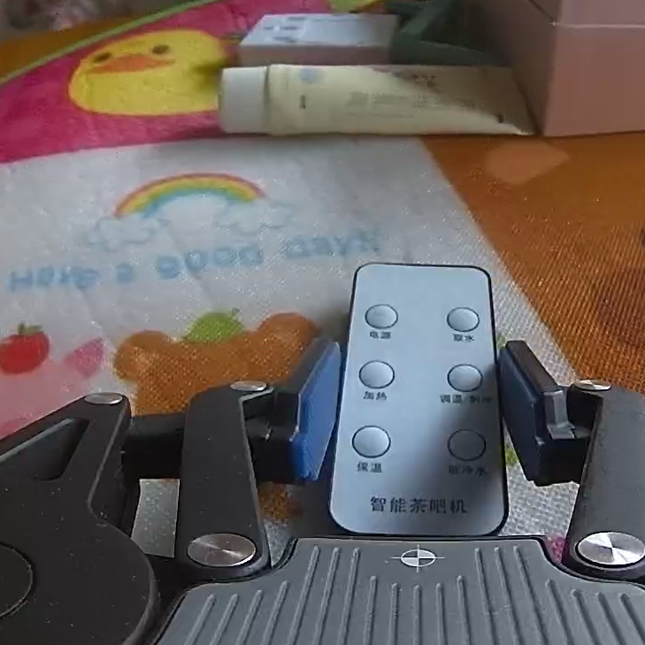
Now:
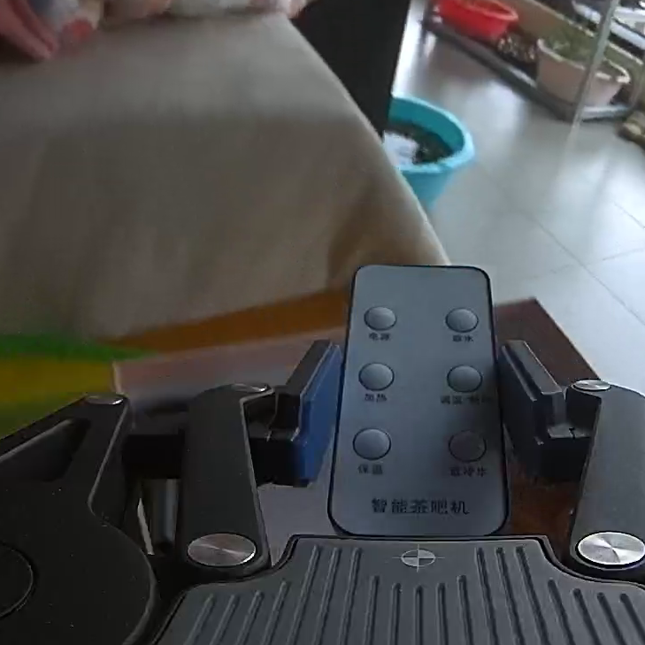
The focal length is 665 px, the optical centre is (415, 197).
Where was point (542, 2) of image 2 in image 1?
out of view
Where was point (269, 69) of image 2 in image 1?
out of view
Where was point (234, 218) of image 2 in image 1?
out of view
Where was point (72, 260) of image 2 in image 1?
out of view
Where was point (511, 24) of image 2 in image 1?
out of view
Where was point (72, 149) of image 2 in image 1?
out of view
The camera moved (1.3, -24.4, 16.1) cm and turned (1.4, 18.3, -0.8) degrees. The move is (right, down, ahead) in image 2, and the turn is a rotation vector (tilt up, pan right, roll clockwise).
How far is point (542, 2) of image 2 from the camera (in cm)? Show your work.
Match in image 1: out of view, so can't triangulate
Estimated depth ≈ 254.2 cm
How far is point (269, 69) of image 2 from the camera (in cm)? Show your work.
Match in image 1: out of view, so can't triangulate
Estimated depth ≈ 34.1 cm
